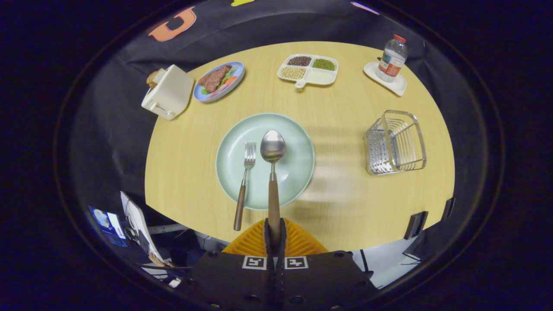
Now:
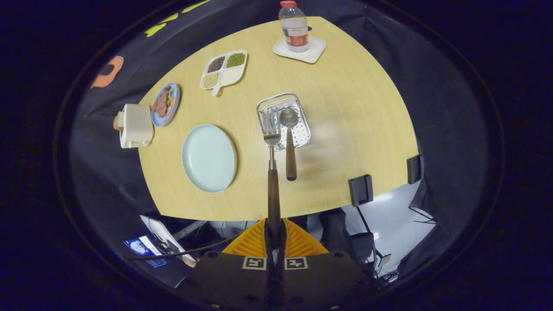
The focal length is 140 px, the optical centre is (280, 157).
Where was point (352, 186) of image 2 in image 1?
[414, 219]
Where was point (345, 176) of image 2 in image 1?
[407, 210]
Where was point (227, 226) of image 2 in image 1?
[212, 239]
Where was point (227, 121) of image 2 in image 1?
[305, 121]
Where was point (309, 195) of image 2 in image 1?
[371, 228]
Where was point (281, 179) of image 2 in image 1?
[352, 206]
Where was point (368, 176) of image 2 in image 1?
[423, 210]
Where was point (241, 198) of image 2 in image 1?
hidden
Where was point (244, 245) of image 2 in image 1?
on the gripper
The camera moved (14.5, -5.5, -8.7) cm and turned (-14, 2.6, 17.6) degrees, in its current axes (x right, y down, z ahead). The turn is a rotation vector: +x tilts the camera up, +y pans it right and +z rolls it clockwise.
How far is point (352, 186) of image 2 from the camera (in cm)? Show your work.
In image 1: (414, 219)
Lens distortion: too large to triangulate
Estimated depth ~ 28.6 cm
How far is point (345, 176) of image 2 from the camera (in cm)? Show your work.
In image 1: (407, 210)
Lens distortion: too large to triangulate
Estimated depth ~ 30.4 cm
